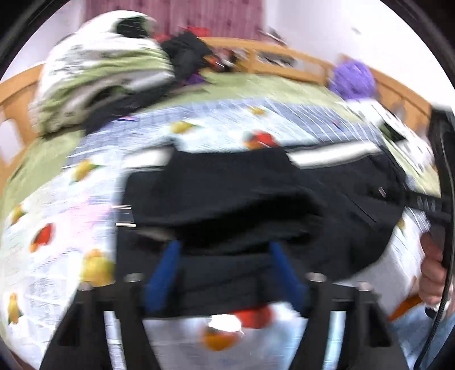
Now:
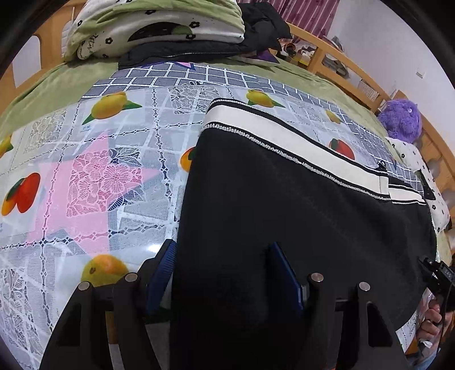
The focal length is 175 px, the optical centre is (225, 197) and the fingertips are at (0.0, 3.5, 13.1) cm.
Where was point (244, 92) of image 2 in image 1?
[167, 128]
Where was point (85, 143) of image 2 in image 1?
[73, 198]
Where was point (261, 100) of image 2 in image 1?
[180, 129]
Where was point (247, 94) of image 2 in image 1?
[169, 128]
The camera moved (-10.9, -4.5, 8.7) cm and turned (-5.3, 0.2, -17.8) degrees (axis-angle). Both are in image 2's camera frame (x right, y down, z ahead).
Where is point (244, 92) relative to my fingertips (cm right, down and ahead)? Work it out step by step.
Same point in image 1: (167, 128)
Lens distortion: too large to triangulate
Depth by eye ≈ 26.6 cm
Right of the camera ≈ 3.3 cm
Down from the camera ≈ -18.4 cm
From the fingertips = (right, down, depth) − fingertips = (3.3, -18.4, 26.6) − (0.0, 3.5, 13.1) = (3.3, -21.9, 13.5) cm
Between the fingers? no
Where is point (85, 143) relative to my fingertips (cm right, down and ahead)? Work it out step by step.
Same point in image 1: (73, 198)
Lens distortion: too large to triangulate
Depth by eye ≈ 14.2 cm
Right of the camera ≈ -15.6 cm
Down from the camera ≈ -6.0 cm
From the fingertips = (right, down, depth) − fingertips = (-15.6, -6.0, 14.2) − (0.0, 3.5, 13.1) = (-15.6, -9.5, 1.1) cm
Between the fingers? no
